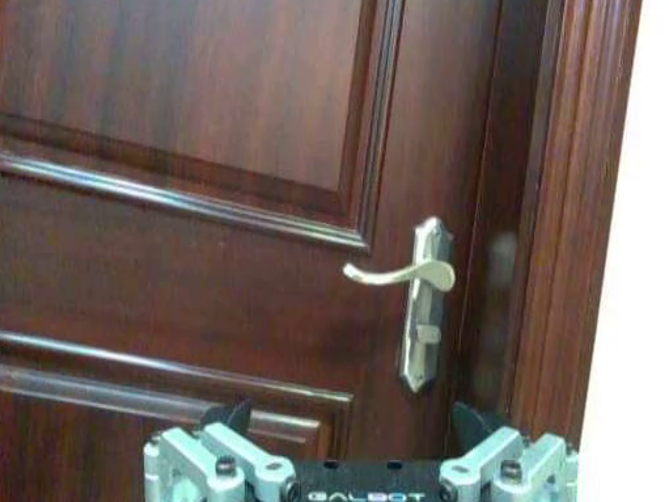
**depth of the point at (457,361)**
About 19.3 inches

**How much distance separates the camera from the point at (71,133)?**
About 17.5 inches

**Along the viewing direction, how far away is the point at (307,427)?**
About 19.3 inches

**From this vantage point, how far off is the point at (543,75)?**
About 16.2 inches

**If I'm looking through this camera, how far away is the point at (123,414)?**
About 18.2 inches

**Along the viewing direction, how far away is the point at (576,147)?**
About 15.5 inches

